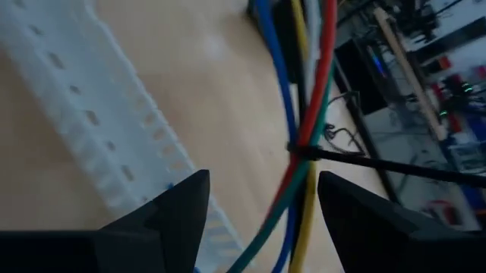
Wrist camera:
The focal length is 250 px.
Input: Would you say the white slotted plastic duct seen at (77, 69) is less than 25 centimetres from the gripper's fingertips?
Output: yes
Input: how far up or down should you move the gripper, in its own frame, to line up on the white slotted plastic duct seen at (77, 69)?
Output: 3.8 centimetres up
